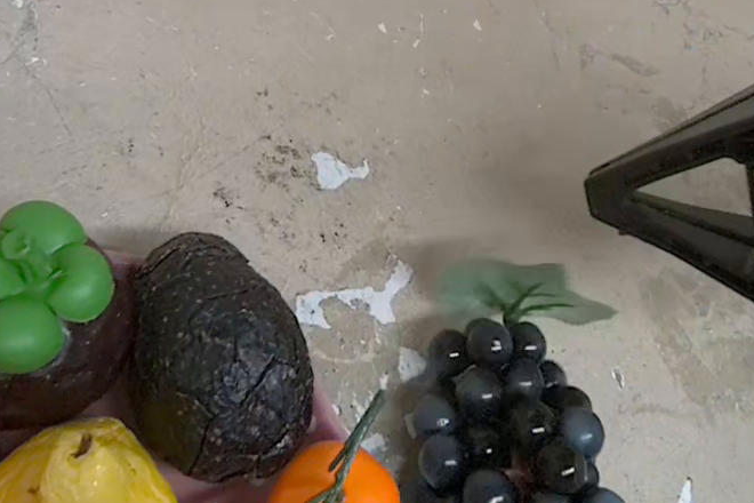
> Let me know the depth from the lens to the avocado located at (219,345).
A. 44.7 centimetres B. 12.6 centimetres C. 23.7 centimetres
C.
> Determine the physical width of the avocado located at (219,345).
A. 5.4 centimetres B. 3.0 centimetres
A.
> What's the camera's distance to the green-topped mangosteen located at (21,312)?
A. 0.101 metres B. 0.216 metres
B.
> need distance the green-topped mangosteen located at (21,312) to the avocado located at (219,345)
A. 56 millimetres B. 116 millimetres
A.
